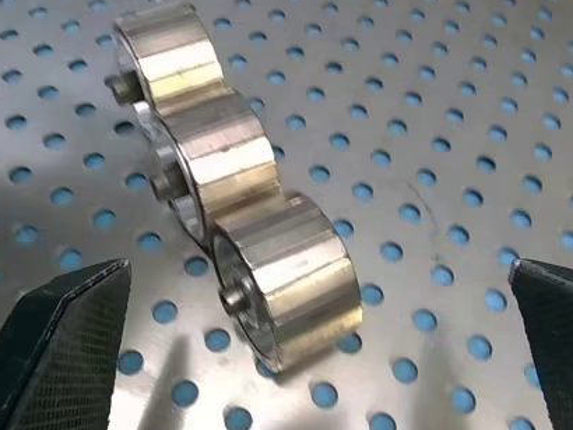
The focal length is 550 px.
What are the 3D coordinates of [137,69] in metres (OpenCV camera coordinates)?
(-0.035, -0.035, 0.130)

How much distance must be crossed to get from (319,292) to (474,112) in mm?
107

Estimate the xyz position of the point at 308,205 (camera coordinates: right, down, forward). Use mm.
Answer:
(5, -2, 119)

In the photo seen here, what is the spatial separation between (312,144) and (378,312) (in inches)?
2.25

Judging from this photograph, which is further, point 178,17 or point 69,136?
point 69,136

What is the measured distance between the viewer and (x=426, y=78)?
195 millimetres

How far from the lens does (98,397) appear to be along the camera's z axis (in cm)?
8.2

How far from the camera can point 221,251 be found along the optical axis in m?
0.124

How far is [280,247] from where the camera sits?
111 mm

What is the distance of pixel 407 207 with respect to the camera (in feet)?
0.537

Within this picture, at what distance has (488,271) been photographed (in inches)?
6.08

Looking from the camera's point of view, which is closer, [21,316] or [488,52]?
[21,316]

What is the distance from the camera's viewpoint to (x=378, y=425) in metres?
0.130

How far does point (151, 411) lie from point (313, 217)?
58 millimetres

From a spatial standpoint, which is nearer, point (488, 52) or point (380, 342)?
point (380, 342)

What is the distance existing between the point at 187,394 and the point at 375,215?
72 millimetres

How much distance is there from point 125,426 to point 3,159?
8.7 centimetres

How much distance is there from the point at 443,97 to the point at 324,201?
63 mm

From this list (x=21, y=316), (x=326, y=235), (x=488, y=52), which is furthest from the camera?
(x=488, y=52)

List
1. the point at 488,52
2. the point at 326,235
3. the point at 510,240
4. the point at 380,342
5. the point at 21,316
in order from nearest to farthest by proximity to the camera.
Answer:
1. the point at 21,316
2. the point at 326,235
3. the point at 380,342
4. the point at 510,240
5. the point at 488,52

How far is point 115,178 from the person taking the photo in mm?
159

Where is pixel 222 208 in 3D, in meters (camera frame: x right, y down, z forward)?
(-0.014, -0.001, 0.120)

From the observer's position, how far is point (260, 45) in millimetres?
196
